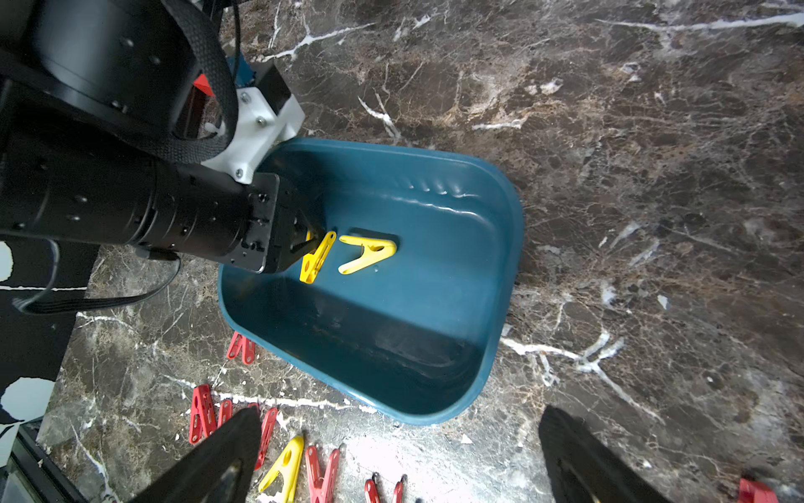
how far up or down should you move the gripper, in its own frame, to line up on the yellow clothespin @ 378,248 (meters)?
down: 0.023m
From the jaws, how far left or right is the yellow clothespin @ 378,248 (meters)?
left: 0.020m
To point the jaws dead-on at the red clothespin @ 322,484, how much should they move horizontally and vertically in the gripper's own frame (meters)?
left: 0.068m; down: 0.192m
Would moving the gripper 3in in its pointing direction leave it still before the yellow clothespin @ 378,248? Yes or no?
yes
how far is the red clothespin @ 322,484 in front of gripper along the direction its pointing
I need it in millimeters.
77mm
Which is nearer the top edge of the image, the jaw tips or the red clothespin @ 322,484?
the jaw tips
